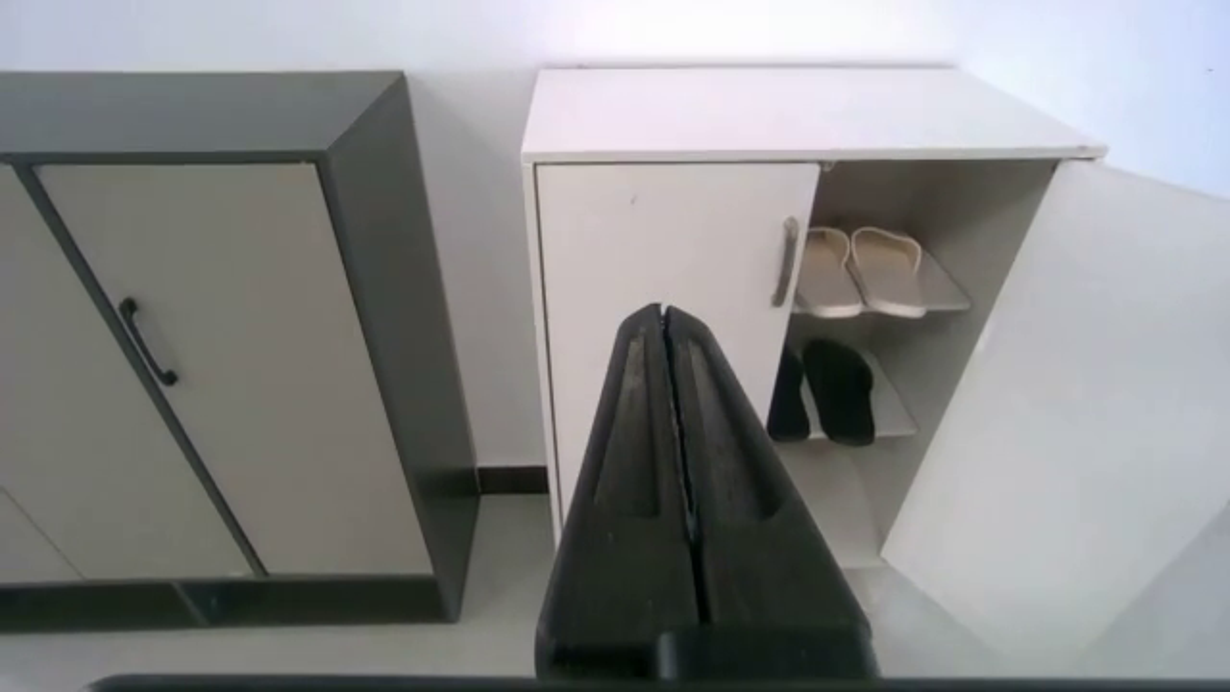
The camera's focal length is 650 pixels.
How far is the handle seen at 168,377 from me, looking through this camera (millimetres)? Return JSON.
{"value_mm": 687}
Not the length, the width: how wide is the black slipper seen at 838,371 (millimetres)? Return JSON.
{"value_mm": 75}
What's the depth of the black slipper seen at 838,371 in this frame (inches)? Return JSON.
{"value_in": 36.2}
